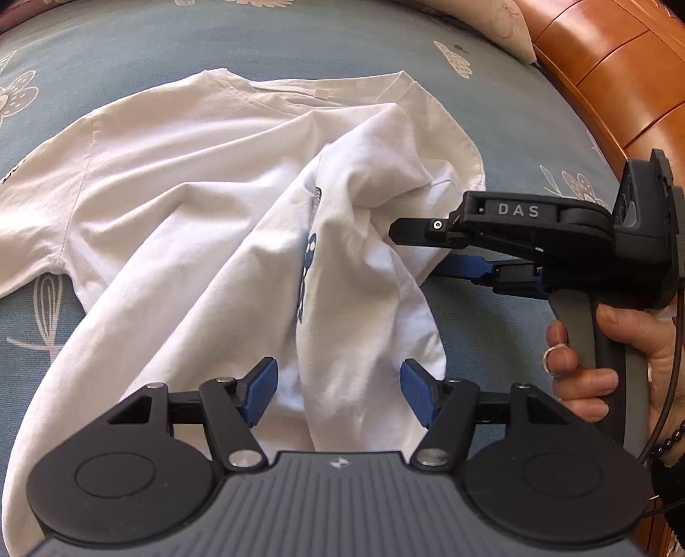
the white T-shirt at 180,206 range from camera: 19.5 cm
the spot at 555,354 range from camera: 14.9 cm
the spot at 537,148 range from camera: 42.2 cm
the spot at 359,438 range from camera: 15.6 cm
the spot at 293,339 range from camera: 17.2 cm
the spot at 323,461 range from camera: 6.0 cm
